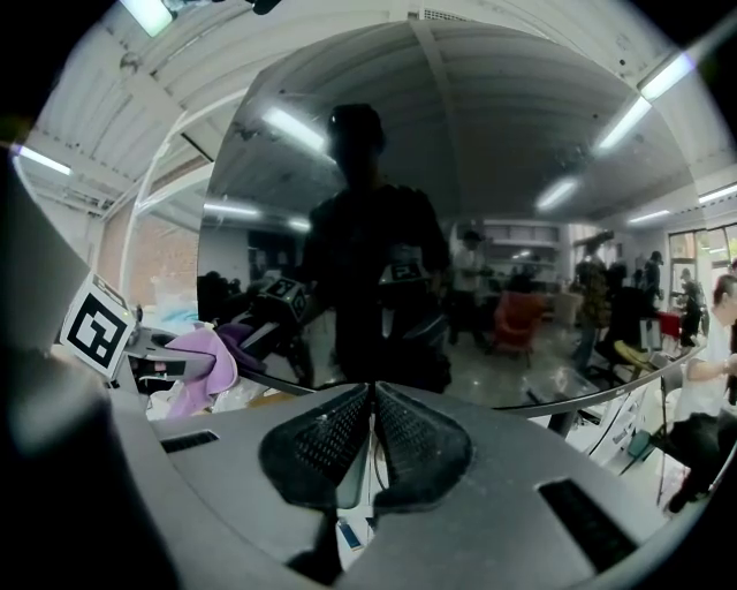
distance camera the cloth near x=215, y=348
[A] 0.092 m
[B] 0.345 m
[C] 0.178 m
[D] 0.047 m
[C] 0.178 m
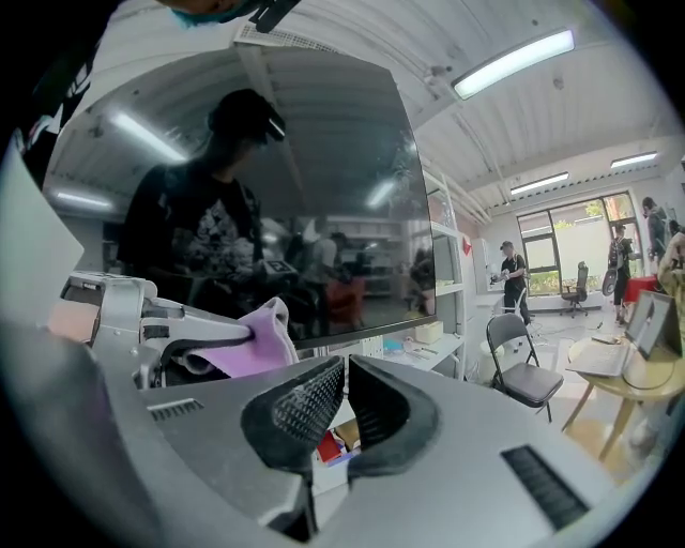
distance camera pixel x=270, y=337
[A] 0.158 m
[B] 0.104 m
[A] 0.158 m
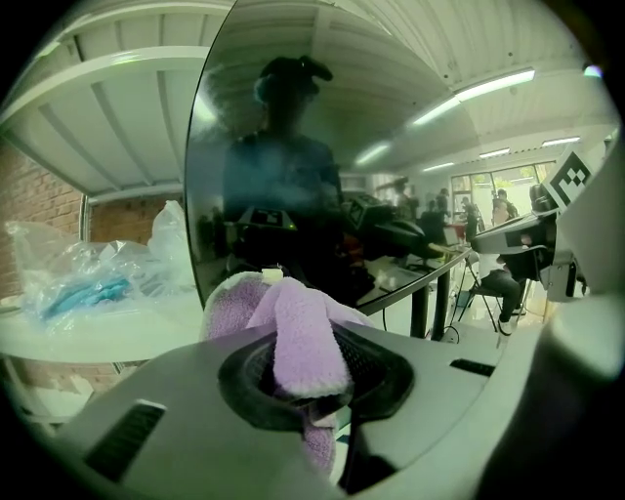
distance camera pixel x=184, y=253
[A] 0.029 m
[B] 0.055 m
[C] 0.202 m
[D] 0.105 m
[C] 0.202 m
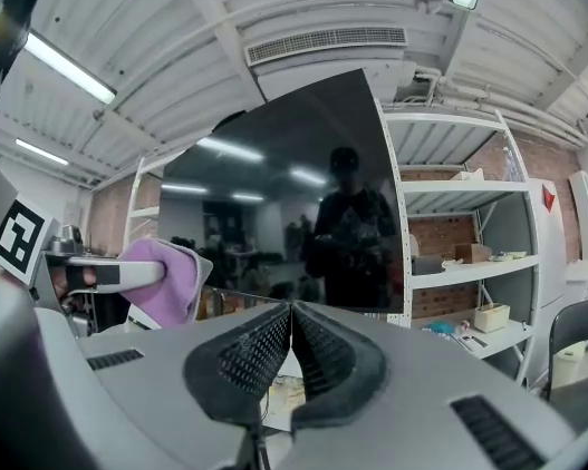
distance camera the cloth near x=165, y=277
[A] 0.164 m
[B] 0.321 m
[C] 0.630 m
[A] 0.164 m
